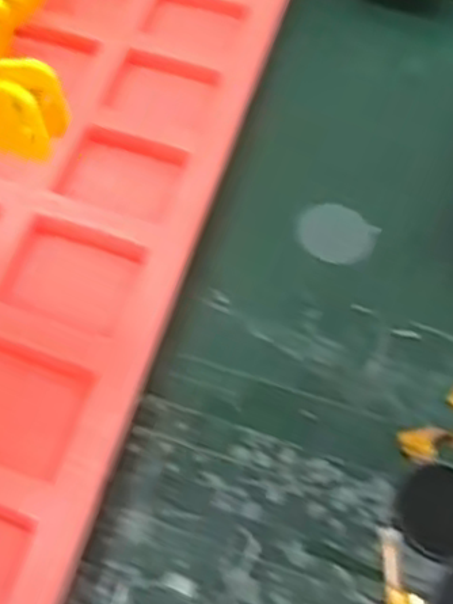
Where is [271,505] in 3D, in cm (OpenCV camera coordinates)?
(1.9, 8.6, 38.5)

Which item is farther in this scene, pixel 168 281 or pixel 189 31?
pixel 189 31

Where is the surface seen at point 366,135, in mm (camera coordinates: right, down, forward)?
(88, -104, 523)

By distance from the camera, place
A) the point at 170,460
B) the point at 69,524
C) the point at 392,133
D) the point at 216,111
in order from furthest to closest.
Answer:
the point at 392,133 > the point at 216,111 > the point at 170,460 > the point at 69,524

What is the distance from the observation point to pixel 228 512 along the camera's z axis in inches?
14.98

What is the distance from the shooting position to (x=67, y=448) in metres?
0.36

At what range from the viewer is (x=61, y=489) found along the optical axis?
357 mm

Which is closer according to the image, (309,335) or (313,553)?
(313,553)

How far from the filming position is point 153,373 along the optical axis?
411mm

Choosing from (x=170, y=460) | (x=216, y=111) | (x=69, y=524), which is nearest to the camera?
(x=69, y=524)

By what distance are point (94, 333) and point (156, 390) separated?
1.65 inches

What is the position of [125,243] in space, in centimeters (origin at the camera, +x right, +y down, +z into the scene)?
(-5.1, -2.9, 42.0)

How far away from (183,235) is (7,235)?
89mm

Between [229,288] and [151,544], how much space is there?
13.1 centimetres

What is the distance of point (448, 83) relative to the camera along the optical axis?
1.810ft

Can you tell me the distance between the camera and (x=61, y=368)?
0.38 m

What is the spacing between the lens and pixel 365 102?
539 millimetres

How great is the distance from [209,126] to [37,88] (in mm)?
171

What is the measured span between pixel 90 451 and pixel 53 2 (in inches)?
11.80

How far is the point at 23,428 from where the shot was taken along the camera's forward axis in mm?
367

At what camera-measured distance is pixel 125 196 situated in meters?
0.44

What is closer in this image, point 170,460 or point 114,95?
point 170,460

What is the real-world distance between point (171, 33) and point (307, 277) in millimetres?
186
